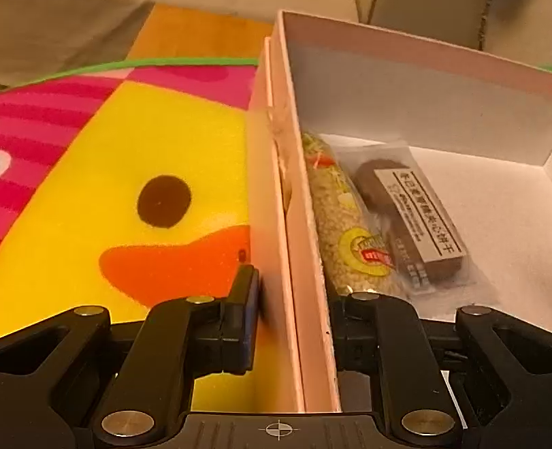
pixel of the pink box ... x=412, y=91
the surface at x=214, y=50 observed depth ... 13.1 inches
